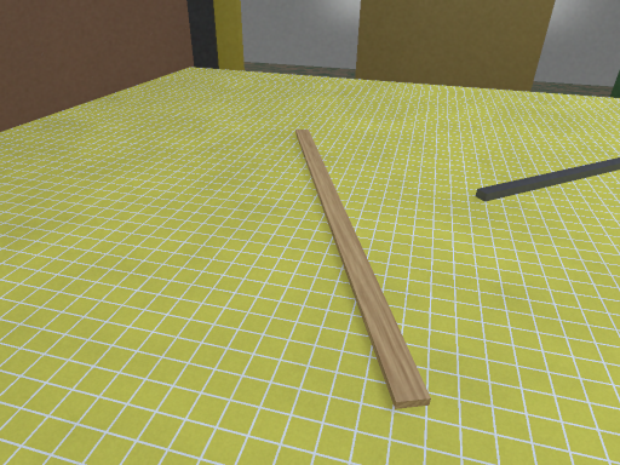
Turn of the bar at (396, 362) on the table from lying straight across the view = 82°
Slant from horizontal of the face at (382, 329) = 0°
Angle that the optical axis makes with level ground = 31°
